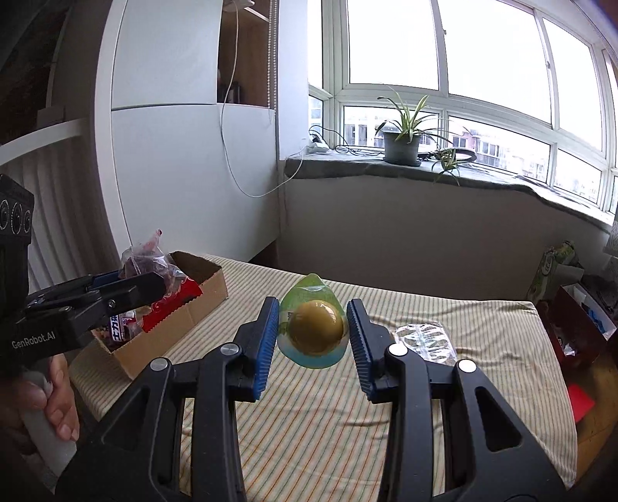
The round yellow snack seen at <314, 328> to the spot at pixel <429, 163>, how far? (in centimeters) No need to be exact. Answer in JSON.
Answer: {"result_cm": 89}
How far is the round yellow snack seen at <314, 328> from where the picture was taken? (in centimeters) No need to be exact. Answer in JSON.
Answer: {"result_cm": 9}
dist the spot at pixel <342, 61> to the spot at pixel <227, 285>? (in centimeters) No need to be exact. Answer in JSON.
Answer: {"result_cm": 149}
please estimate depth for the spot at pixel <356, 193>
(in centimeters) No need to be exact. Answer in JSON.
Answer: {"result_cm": 78}
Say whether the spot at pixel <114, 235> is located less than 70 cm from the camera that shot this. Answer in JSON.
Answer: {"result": true}
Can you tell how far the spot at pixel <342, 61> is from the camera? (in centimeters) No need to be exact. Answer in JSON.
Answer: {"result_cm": 118}
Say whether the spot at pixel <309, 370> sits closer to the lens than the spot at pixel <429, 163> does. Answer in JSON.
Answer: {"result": true}
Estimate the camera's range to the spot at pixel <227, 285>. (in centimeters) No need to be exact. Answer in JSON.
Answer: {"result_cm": 45}
